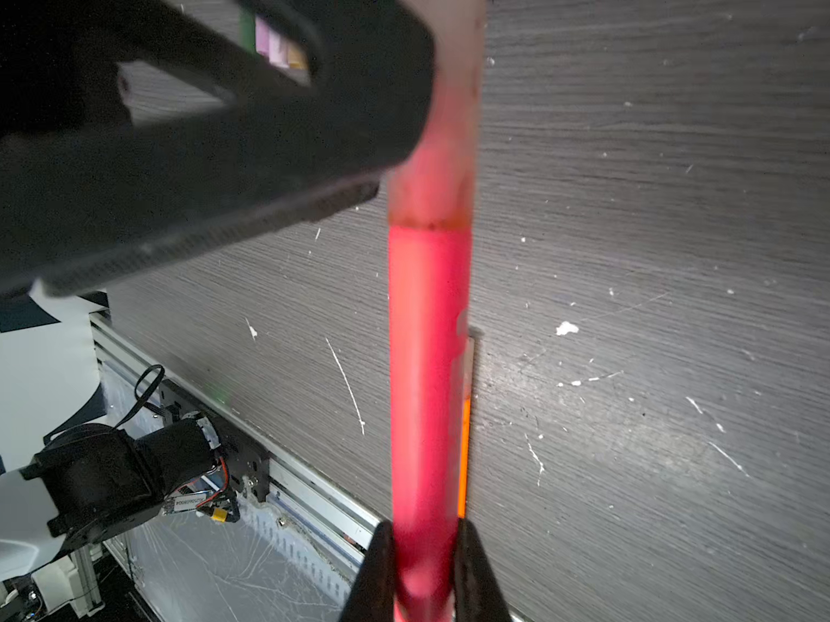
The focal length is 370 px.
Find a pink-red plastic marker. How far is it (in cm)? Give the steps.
Pixel: (420, 291)
Endpoints: (389, 321), (466, 325)
Size in pixels = √((466 − 389)² + (325 − 321)²) = 77 px
Physical size ≈ 1.4 cm
Depth = focal length × physical size ÷ size in pixels = 370 × 1.4 ÷ 77 = 6.7 cm
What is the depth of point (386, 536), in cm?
8.0
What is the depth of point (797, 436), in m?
0.153
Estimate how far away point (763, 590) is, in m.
0.173
